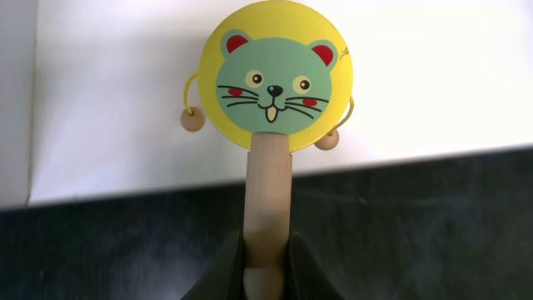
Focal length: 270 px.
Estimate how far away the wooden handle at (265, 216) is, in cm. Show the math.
True span ≈ 1.5 cm
Edges: (244, 215), (289, 218)
Apparent span = √((289 − 244)² + (218 − 215)²) = 45 px
Distance from the camera = focal length × true span ÷ apparent span = 270 × 1.5 ÷ 45 = 9.0 cm
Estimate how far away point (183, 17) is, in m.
0.167
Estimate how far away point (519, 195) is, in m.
0.296
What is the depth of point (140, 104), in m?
0.152
